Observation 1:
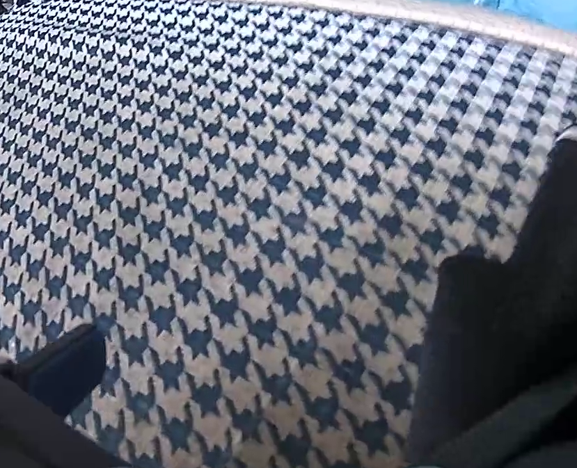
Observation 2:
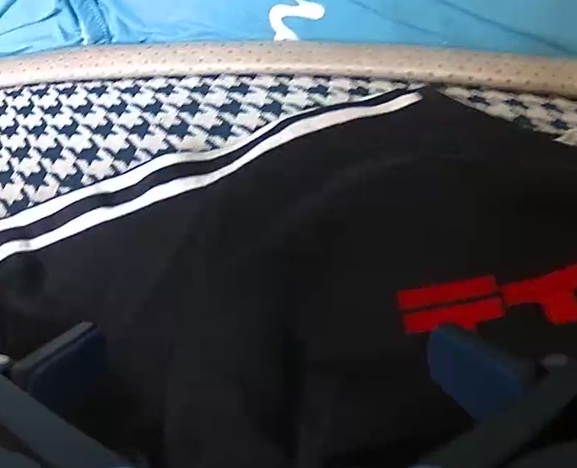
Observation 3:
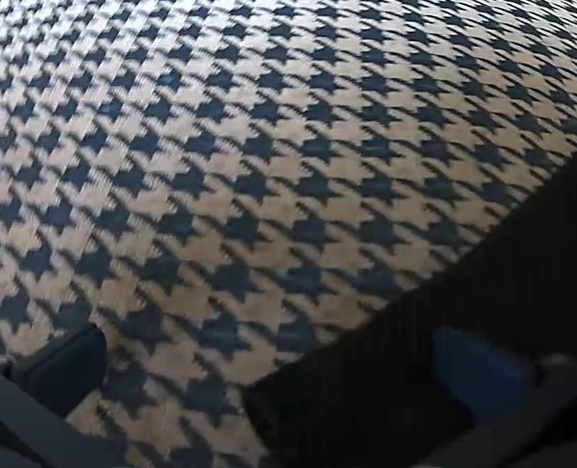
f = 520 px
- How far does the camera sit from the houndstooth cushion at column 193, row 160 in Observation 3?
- 8.4 inches
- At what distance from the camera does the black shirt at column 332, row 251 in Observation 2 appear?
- 8.5 inches
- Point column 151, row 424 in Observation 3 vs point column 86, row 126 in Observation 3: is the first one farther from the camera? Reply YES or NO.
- NO
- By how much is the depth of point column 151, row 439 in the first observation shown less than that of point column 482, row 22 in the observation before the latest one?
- 3.9 inches
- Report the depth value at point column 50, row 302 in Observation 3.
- 6.5 inches
